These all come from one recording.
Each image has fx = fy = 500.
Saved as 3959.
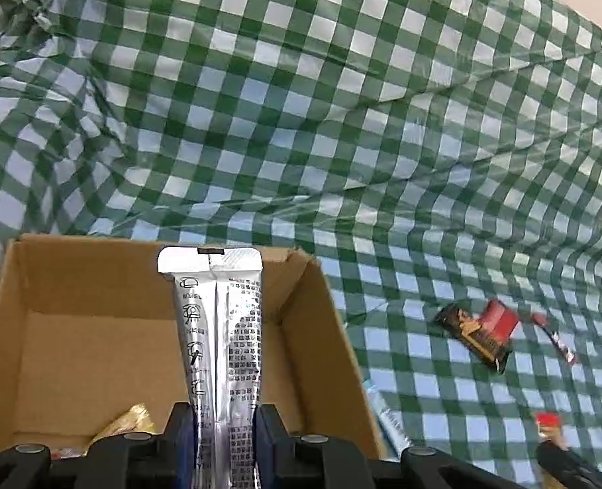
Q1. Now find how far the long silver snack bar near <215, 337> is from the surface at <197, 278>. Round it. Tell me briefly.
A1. approx 2 cm

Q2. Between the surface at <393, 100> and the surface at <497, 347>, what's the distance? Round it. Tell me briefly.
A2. Looks like 37 cm.

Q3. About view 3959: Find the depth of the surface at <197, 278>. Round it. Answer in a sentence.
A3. Its depth is about 17 cm.

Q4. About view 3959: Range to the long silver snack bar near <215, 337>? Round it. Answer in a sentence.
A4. That's 16 cm.

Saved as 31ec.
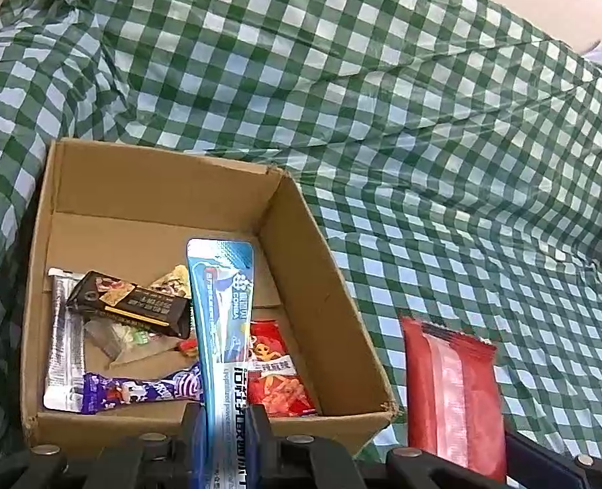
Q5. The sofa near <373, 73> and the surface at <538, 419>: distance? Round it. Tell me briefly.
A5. Just about 63 cm.

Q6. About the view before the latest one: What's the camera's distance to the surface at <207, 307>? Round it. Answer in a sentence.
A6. The depth is 16 cm.

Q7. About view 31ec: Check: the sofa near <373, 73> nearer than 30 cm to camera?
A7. no

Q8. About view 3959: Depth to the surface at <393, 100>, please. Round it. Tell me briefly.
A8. Roughly 69 cm from the viewpoint.

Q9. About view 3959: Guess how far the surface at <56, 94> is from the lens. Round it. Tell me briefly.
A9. Looks like 52 cm.

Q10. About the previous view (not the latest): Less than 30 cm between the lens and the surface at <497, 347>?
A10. no

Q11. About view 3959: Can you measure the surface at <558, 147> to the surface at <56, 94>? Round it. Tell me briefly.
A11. Around 76 cm, point to point.

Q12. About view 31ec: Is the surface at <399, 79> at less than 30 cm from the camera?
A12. no

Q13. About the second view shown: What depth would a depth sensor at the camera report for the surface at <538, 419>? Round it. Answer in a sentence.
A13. It's about 62 cm away.

